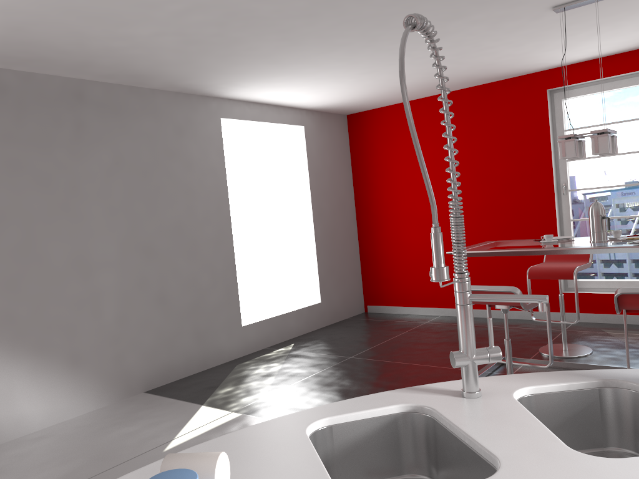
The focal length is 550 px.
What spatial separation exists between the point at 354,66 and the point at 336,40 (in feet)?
2.64

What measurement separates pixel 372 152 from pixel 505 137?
5.54 ft

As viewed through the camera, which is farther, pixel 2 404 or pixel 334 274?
pixel 334 274

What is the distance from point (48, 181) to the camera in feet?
13.5

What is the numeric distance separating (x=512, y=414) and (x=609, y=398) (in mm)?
349

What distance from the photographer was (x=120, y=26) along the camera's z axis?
3.33 metres

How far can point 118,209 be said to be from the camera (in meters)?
4.57

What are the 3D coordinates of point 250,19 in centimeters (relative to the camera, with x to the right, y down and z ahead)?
(-43, -136, 341)

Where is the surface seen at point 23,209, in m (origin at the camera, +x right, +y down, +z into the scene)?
(-2.13, -0.22, 3.98)

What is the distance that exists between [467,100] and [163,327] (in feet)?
13.3

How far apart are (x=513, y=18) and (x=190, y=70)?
2459 millimetres

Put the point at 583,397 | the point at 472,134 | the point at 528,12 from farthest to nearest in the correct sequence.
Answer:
the point at 472,134, the point at 528,12, the point at 583,397

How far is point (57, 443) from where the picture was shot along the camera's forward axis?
146 inches

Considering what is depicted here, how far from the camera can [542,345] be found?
4936 mm

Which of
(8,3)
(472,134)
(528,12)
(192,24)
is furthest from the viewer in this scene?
(472,134)

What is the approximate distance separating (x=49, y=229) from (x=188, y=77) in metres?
1.65

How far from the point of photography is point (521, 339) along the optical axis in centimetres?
521

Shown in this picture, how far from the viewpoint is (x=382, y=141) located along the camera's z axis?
6.92 metres

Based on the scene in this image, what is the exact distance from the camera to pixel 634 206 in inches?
212

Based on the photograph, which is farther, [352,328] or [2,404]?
[352,328]

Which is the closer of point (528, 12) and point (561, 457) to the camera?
point (561, 457)

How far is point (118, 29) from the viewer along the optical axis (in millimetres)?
3368

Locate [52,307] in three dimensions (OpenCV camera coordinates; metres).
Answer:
(-1.98, 0.51, 4.11)
